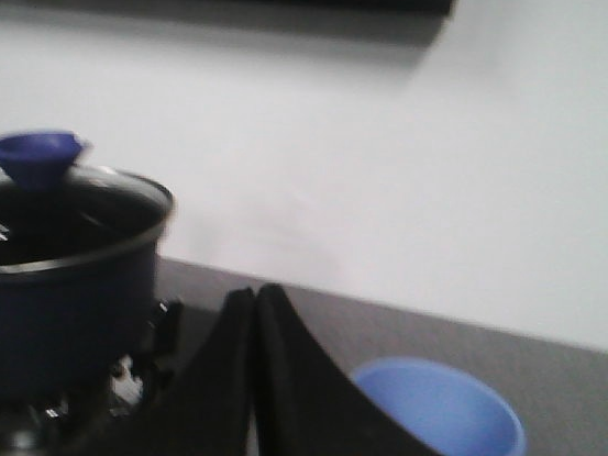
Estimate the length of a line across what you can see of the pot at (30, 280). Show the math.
Actual span: about 12.8 cm
Edge pixels: (38, 187), (38, 397)
Apparent span = 397 - 187 = 210 px
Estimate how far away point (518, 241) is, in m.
0.531
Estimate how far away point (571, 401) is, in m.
0.450
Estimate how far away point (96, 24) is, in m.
0.600
